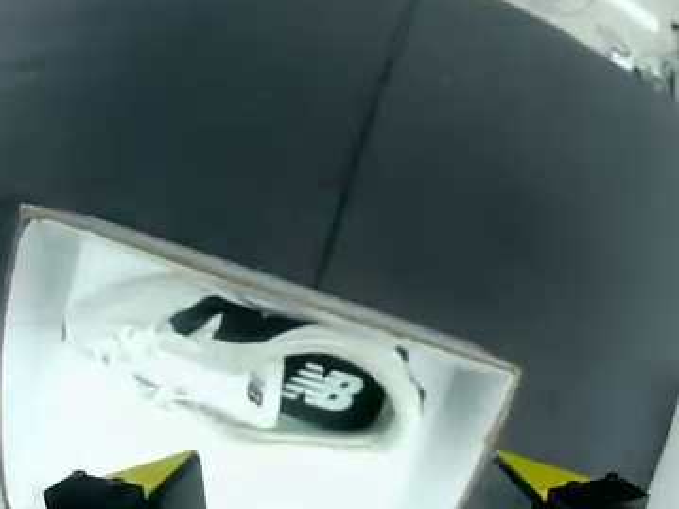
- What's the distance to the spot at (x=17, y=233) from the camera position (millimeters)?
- 230 millimeters
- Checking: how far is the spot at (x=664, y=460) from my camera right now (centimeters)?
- 34.2 centimeters
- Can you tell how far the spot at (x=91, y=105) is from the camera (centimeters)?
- 33.1 centimeters
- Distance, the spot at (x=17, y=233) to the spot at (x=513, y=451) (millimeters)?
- 483 millimeters
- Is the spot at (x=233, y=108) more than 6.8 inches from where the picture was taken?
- yes
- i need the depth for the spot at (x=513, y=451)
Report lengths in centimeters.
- 33.7 centimeters
